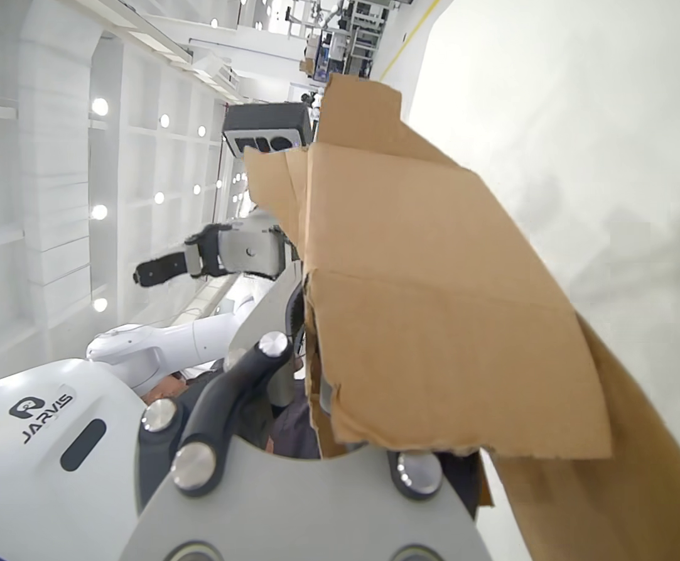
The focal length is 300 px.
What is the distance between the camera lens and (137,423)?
0.41m

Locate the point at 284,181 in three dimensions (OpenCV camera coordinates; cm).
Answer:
(-2.8, -5.0, 14.7)

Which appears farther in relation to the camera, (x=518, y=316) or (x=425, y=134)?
(x=425, y=134)

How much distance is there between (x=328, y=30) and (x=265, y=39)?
1.09 meters

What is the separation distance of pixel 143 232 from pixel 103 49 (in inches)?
113.12

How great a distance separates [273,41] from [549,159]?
5.71 metres

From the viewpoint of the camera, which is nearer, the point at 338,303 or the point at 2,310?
the point at 338,303

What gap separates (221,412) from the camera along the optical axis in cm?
7.0

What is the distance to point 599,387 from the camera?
0.248 feet

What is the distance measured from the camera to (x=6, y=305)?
3586 millimetres

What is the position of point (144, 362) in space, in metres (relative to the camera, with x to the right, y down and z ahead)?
(-0.366, 0.153, 0.540)

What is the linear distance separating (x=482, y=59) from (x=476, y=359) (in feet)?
1.42

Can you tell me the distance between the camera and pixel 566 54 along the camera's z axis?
22.1cm

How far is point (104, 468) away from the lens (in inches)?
13.28

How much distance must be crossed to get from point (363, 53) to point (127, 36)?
3369mm

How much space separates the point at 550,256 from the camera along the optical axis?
22.5 centimetres

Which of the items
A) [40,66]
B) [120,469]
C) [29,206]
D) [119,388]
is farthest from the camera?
[29,206]

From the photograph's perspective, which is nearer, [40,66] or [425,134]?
[425,134]

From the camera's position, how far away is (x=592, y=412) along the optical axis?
73 millimetres

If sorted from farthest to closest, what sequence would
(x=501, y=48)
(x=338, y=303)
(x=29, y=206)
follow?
1. (x=29, y=206)
2. (x=501, y=48)
3. (x=338, y=303)

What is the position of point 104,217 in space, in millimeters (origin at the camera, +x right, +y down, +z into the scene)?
(-3768, -995, 4391)

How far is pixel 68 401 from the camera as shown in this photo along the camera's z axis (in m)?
0.34

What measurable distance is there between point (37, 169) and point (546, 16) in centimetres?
548.0
